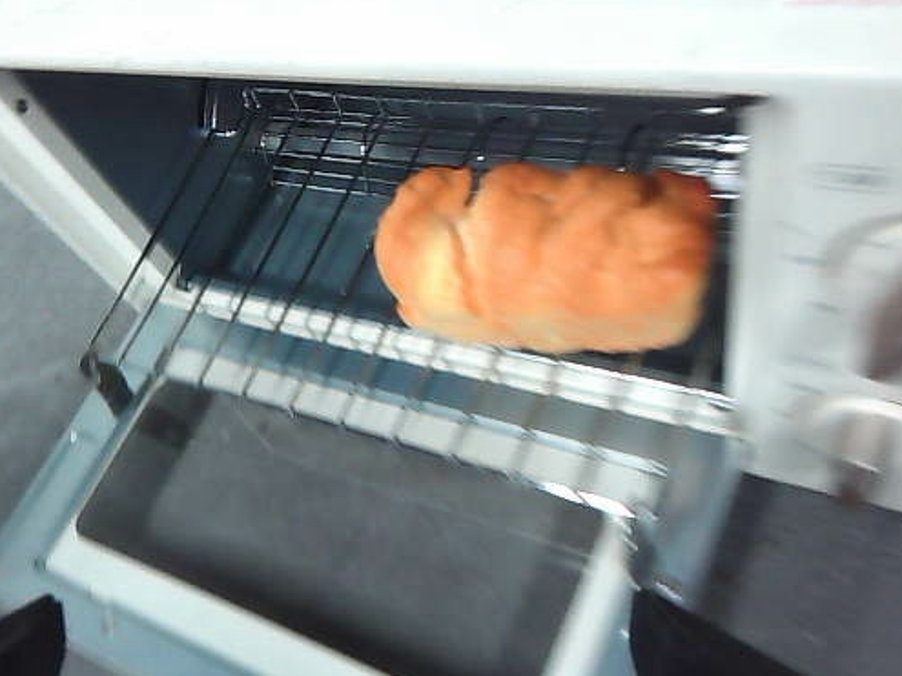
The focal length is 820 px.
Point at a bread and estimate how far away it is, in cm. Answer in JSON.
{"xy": [589, 259], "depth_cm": 23.4}
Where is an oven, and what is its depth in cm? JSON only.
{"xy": [365, 538], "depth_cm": 36.1}
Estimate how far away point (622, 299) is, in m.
0.234
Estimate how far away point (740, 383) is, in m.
0.241
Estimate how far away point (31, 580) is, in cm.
38.5
